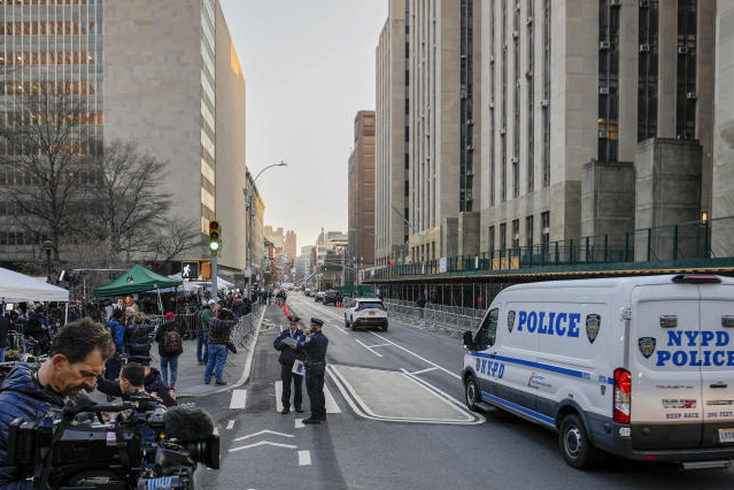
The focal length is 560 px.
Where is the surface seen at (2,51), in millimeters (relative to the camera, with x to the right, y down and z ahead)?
(-44283, -23542, 63656)

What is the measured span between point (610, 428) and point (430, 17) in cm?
7158

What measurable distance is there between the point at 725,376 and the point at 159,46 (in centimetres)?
7292

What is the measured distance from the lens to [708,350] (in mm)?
7150

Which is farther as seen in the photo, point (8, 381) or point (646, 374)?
point (646, 374)

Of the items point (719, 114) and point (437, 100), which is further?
point (437, 100)

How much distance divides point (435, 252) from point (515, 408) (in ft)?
183

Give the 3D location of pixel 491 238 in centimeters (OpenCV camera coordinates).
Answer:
(1057, -53, 4981)

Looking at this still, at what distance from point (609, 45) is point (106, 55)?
188ft

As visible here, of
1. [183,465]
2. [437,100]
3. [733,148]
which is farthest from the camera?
[437,100]

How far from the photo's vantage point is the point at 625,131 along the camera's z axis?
3781 cm

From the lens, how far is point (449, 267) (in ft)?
145

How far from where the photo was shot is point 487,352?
10.5 meters

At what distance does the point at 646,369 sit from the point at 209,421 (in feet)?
19.1

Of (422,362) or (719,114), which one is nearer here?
(422,362)

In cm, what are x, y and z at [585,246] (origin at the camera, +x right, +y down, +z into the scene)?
(996, 9, 2698)

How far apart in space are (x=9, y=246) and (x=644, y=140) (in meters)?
59.8

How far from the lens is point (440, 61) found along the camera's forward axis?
65.6 meters

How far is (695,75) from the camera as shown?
38.6 meters

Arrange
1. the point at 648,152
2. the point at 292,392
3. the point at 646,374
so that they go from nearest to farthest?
the point at 646,374 < the point at 292,392 < the point at 648,152

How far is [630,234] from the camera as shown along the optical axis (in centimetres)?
2285

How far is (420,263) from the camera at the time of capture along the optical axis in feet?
191

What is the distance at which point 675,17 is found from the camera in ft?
126
